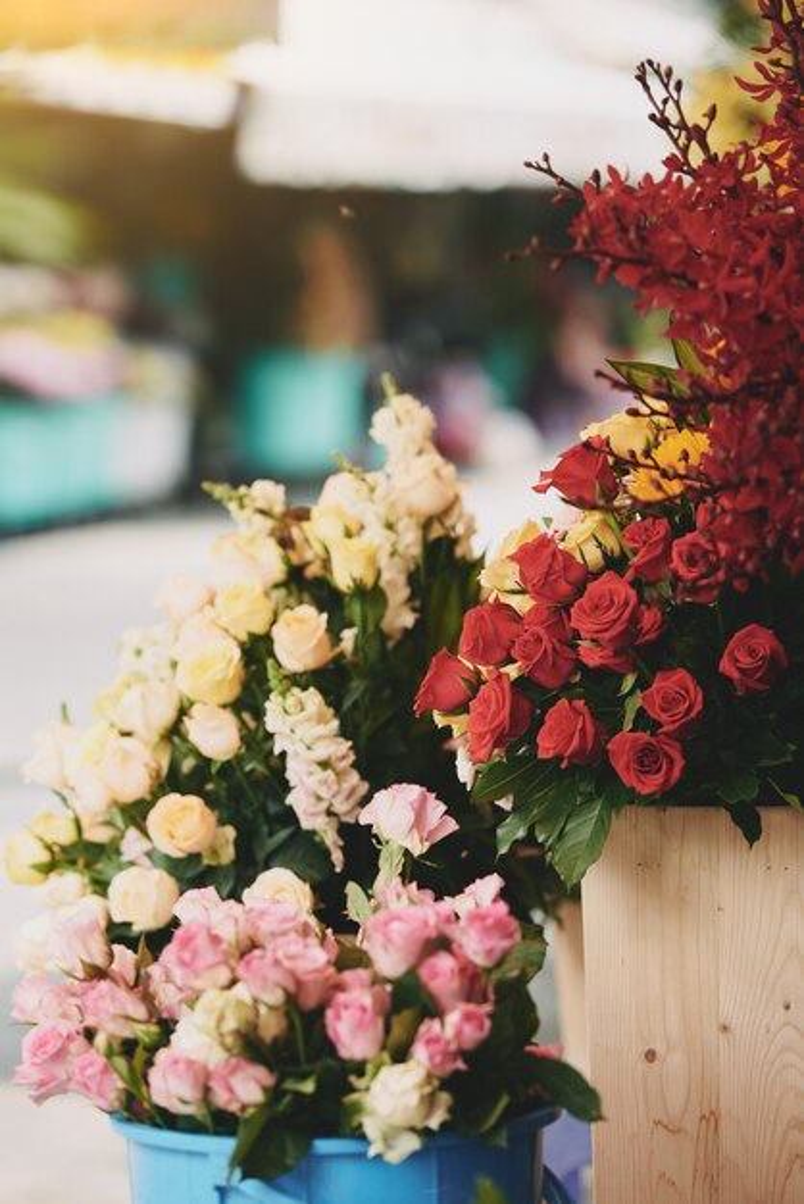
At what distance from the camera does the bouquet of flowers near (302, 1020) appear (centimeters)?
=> 169 centimetres
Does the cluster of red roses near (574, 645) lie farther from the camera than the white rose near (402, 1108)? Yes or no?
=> yes
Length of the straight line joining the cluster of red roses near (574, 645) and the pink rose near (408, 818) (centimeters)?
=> 17 centimetres
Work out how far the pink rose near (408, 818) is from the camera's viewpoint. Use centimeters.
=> 184 centimetres
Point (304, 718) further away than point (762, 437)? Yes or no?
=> yes
